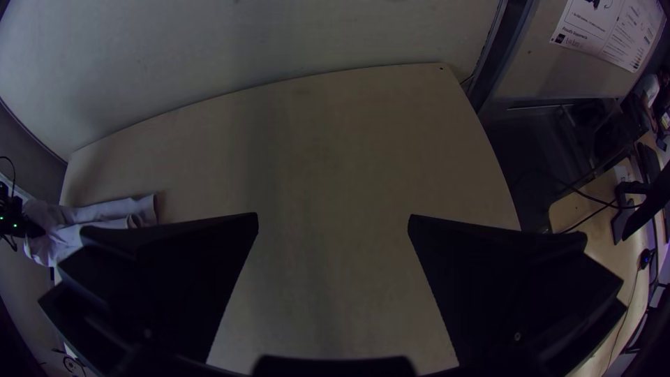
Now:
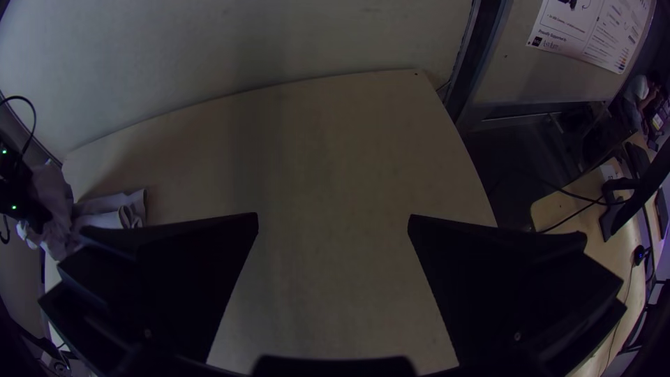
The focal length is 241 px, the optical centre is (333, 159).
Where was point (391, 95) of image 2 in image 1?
[416, 92]
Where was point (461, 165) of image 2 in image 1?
[489, 170]
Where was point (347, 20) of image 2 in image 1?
[370, 10]
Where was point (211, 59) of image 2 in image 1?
[221, 52]
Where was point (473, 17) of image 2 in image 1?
[501, 11]
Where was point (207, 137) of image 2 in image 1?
[219, 137]
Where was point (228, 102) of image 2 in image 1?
[241, 98]
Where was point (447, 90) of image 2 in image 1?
[469, 84]
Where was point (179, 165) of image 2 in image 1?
[190, 168]
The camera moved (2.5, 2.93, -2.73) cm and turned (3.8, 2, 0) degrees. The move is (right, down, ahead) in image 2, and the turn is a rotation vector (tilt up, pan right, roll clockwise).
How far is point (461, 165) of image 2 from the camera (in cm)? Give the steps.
Match in image 1: (489, 170)
Lens distortion: too large to triangulate
Depth ≈ 36.3 cm
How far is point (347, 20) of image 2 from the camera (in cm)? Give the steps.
Match in image 1: (370, 10)
Lens distortion: too large to triangulate
Depth ≈ 39.6 cm
